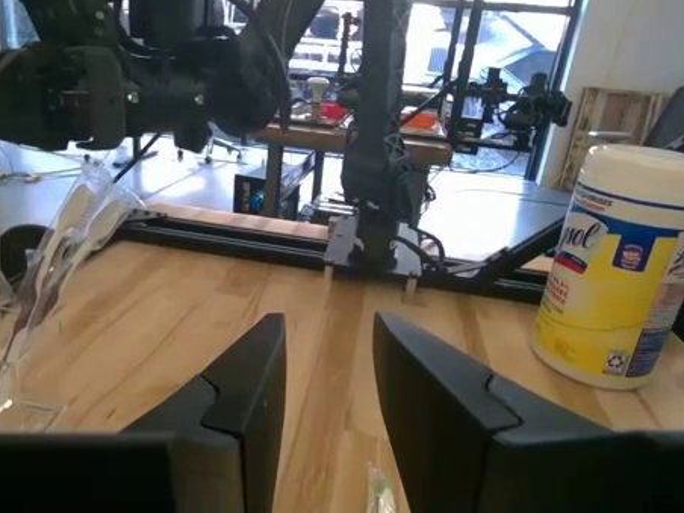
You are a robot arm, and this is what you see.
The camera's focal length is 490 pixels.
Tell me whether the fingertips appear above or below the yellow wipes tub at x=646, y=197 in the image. below
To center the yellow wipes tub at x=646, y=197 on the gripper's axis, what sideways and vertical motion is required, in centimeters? 27.6 right and 4.1 down
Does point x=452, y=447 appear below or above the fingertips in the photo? below
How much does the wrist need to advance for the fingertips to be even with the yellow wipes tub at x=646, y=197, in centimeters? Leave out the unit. 28.3
